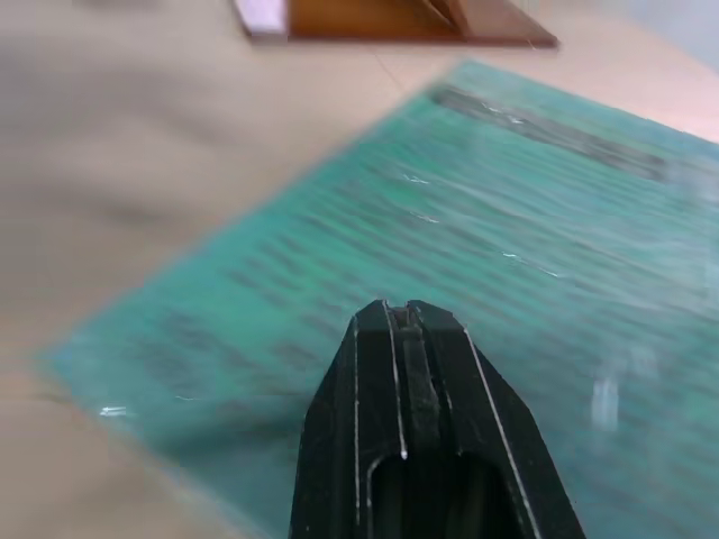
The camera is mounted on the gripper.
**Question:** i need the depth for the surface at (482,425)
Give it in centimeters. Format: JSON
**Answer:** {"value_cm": 6.0}

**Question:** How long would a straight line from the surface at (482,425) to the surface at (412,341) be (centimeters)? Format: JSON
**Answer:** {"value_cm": 1.9}

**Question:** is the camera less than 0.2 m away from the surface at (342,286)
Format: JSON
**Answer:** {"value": true}

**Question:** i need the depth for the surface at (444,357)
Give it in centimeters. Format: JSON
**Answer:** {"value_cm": 7.0}

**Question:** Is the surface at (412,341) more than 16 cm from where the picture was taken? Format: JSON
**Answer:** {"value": false}

